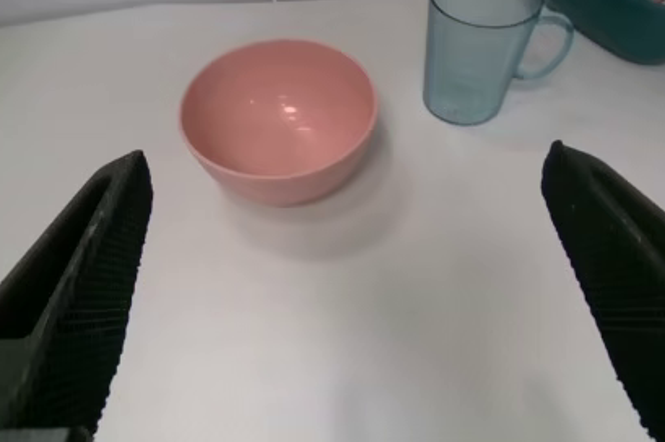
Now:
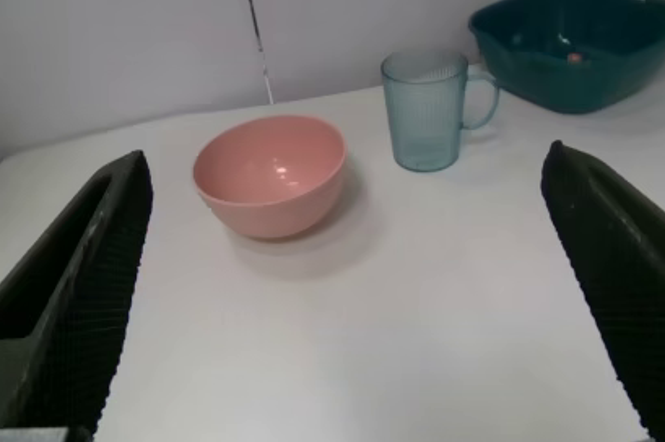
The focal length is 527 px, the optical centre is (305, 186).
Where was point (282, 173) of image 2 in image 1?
[291, 113]
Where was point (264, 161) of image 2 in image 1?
[269, 98]
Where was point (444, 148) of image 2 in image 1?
[486, 95]
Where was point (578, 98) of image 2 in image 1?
[654, 46]
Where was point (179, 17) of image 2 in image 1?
out of view
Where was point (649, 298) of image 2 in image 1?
on the gripper
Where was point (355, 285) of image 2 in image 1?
[372, 274]
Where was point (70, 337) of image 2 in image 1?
on the gripper
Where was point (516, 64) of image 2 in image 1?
out of view
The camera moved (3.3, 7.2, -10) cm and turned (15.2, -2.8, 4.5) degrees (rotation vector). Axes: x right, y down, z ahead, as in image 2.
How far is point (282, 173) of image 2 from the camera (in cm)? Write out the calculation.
Same point in image 1: (291, 113)
Lens distortion: small
Without the rotation = (291, 113) rotated by (-15.2, 2.8, -4.5) degrees = (317, 254)
Shift in y = 254 - 173 = 81 px
Pixels from centre = 254 - 186 = 68 px
Depth = (focal length * move down - pixels from centre * move ahead) / shift = (527 * 7.2 - 68 * (-10)) / 81 = (3794.4 - (-680)) / 81 = 4474.4 / 81 = 55.2 cm
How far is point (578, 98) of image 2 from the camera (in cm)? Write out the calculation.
Same point in image 1: (654, 46)
Lens distortion: small
Without the rotation = (654, 46) rotated by (-15.2, 2.8, -4.5) degrees = (670, 159)
Shift in x = 670 - 578 = 92 px
Pixels from centre = 670 - 305 = 365 px
Depth = (focal length * move right - pixels from centre * move ahead) / shift = (527 * 3.3 - 365 * (-10)) / 92 = (1739.1 - (-3650)) / 92 = 5389.1 / 92 = 58.6 cm
